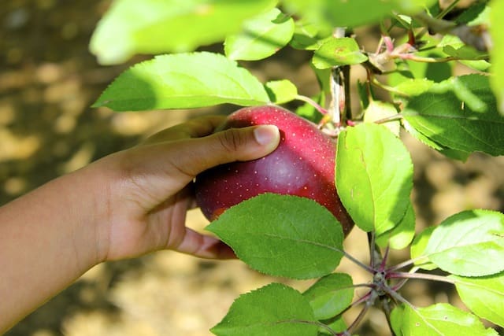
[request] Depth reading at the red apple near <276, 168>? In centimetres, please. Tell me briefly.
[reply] Maybe 44 centimeters.
